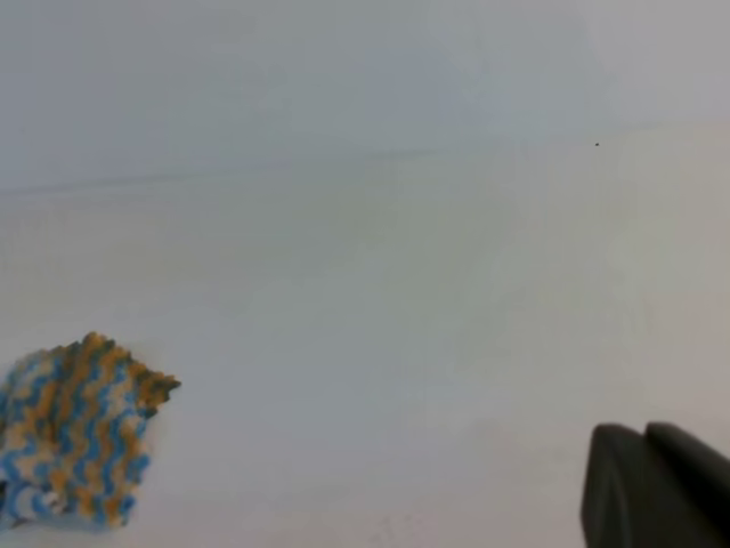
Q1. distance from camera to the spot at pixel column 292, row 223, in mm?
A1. 472 mm, roughly.

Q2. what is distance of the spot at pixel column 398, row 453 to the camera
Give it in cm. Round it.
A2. Depth: 29 cm.

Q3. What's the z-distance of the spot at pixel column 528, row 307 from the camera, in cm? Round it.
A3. 37 cm or so.

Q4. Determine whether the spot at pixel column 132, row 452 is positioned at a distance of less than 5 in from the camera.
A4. no

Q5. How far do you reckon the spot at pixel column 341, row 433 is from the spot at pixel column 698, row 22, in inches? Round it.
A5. Close to 19 in.

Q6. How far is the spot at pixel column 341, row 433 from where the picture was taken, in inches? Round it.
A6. Maybe 12 in.

